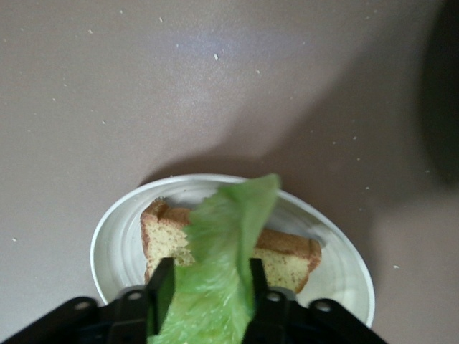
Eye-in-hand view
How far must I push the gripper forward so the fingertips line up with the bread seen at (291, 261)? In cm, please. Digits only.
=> 0.6
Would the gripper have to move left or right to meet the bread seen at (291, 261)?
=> right
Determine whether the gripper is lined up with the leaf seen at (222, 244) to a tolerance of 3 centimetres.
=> Yes
